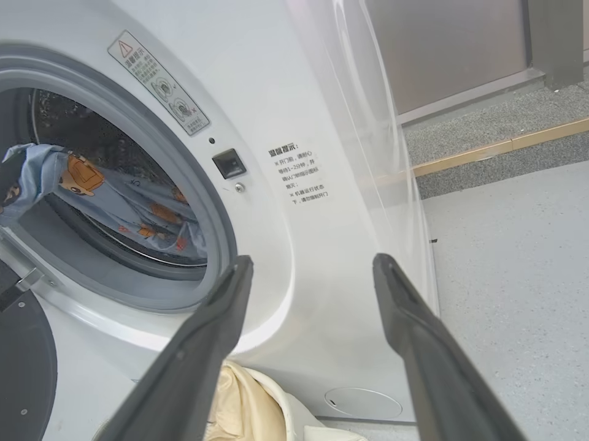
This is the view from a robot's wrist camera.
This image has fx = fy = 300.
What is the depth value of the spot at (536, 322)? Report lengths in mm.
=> Roughly 504 mm from the viewpoint.
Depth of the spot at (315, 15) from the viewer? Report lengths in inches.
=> 7.6 in, roughly.
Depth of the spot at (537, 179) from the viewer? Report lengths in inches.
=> 30.4 in, roughly.
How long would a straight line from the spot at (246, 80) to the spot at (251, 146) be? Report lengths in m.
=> Somewhere around 0.045 m.
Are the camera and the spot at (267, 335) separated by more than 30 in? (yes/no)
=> no
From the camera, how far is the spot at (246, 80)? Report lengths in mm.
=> About 192 mm.
